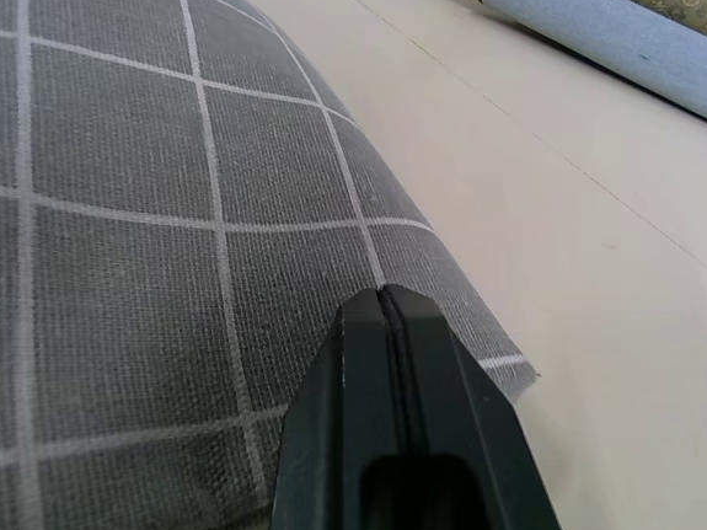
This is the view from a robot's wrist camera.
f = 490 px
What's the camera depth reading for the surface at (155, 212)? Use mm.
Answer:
97 millimeters
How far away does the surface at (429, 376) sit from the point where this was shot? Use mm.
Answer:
65 millimeters
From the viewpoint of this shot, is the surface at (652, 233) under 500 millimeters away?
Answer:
Yes
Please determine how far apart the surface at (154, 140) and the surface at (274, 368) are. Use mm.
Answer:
58 millimeters
